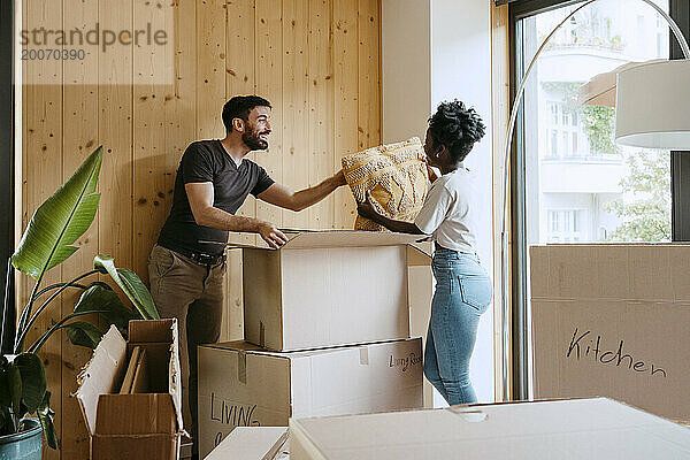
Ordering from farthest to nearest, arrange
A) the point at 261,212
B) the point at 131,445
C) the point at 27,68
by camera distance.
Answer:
the point at 261,212 → the point at 27,68 → the point at 131,445

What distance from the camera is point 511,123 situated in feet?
9.39

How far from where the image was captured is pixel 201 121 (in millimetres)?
3314

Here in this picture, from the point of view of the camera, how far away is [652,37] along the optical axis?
302 centimetres

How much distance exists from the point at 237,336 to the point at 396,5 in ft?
6.17

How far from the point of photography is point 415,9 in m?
3.57

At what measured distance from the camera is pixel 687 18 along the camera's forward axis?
284 cm

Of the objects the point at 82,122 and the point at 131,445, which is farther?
the point at 82,122

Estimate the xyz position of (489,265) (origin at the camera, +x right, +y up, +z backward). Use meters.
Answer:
(0.72, -0.17, -3.56)

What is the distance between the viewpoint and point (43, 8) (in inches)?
116

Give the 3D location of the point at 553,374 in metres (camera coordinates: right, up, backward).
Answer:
(0.41, -0.28, -1.40)

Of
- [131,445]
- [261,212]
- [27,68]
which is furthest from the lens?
[261,212]

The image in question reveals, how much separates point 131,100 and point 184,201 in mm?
518

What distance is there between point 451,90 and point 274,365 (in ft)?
5.99

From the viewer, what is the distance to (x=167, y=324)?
6.13 ft

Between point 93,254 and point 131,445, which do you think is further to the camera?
point 93,254

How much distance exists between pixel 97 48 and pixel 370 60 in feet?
4.73

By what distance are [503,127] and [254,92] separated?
126cm

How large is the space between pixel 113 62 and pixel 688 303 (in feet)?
8.53

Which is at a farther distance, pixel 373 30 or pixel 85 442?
pixel 373 30

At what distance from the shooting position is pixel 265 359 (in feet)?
7.63

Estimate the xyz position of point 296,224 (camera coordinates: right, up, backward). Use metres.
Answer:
(-0.25, 0.03, -3.63)

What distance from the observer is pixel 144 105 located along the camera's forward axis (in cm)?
318
